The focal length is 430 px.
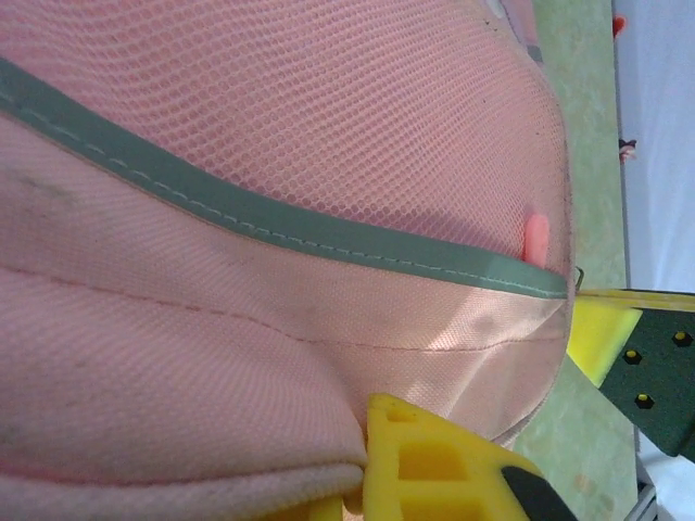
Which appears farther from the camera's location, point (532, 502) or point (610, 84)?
point (610, 84)

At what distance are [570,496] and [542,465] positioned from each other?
77 mm

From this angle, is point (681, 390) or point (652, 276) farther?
point (652, 276)

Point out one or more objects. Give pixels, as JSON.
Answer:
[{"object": "grey-green trim band", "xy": [272, 223]}]

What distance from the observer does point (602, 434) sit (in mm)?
496

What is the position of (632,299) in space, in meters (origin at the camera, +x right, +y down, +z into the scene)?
(0.122, 0.017, 0.181)

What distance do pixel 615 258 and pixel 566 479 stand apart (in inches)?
10.84

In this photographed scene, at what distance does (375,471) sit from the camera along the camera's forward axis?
0.06 metres

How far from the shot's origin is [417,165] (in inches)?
4.11

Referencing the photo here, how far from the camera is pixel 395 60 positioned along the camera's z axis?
0.337 feet

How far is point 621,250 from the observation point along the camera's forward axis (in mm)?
554

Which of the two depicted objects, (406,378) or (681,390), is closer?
(406,378)

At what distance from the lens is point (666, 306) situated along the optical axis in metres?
0.17

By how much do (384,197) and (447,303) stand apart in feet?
0.11

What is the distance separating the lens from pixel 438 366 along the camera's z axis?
0.371 feet

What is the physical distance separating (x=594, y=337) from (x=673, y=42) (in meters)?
0.59

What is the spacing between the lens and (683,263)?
563 millimetres

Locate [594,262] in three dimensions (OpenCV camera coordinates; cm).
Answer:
(28.9, 0.2, 49.5)
